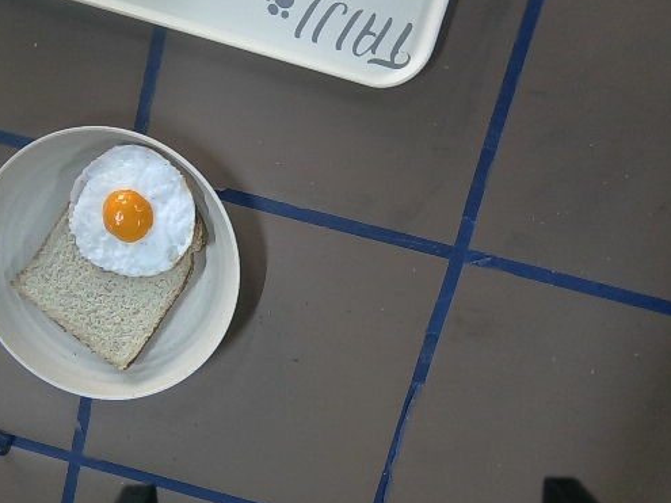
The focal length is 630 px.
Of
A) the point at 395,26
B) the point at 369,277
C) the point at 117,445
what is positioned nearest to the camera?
the point at 395,26

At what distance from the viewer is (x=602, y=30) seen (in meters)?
0.430

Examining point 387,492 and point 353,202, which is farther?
point 387,492

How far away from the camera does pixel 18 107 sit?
1.484 feet

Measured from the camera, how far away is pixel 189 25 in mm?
434

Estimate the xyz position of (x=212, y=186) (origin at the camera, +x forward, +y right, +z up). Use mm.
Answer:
(457, -90, 47)

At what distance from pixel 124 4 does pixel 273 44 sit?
0.107 m

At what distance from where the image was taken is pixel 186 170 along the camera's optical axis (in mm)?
443

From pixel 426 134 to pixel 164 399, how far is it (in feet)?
0.924

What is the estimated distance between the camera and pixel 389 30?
1.420 ft

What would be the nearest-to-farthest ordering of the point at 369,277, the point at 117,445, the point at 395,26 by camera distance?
the point at 395,26, the point at 369,277, the point at 117,445

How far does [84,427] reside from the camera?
49.2 centimetres

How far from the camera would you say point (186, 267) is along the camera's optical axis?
17.66 inches

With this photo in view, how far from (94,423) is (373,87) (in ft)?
1.106

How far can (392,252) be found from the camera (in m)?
0.460

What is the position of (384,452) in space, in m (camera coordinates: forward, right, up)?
(0.486, 0.038, -0.155)

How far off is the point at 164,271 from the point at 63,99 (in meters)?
0.146

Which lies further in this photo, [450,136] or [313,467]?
[313,467]

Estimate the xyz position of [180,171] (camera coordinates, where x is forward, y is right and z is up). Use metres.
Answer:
(0.445, -0.110, 0.057)

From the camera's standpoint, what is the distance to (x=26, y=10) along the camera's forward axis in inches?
17.36

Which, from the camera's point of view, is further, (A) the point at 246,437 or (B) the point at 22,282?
(A) the point at 246,437

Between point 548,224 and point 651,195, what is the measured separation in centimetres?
7.0

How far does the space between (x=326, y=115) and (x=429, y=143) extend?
0.074 m
